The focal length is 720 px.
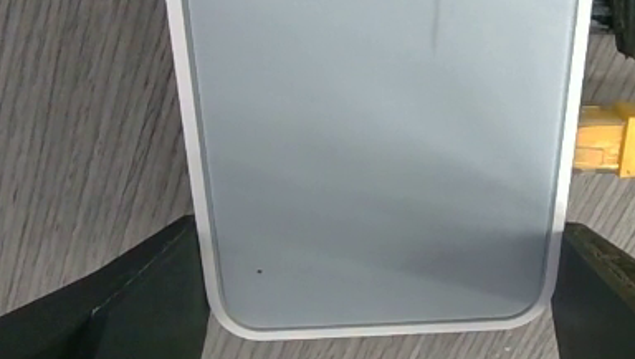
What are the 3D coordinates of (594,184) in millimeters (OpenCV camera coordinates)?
(65, 1, 162)

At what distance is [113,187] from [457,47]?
79 millimetres

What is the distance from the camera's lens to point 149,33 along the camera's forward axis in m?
0.140

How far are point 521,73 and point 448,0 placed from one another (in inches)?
0.72

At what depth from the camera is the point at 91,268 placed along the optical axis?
0.164 m

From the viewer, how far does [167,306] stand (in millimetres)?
121

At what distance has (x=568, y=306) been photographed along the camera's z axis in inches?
4.99

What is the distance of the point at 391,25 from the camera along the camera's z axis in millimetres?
116

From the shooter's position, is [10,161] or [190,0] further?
[10,161]

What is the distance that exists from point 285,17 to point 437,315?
67mm

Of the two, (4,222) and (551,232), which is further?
(4,222)

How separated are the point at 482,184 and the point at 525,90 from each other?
0.019m

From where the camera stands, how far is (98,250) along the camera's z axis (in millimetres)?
162

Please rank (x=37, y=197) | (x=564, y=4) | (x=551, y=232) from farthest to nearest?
(x=37, y=197) → (x=551, y=232) → (x=564, y=4)

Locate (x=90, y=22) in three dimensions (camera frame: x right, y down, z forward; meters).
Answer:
(-0.042, -0.030, 0.138)

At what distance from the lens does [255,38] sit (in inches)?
4.64

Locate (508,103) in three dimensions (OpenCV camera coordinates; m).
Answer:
(0.034, -0.013, 0.122)

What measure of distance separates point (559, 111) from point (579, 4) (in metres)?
0.019

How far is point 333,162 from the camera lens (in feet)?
0.420

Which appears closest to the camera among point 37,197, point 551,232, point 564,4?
point 564,4

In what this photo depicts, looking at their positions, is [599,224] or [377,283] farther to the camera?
[599,224]

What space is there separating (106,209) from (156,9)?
0.046m

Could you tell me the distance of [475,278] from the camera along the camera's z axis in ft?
0.456
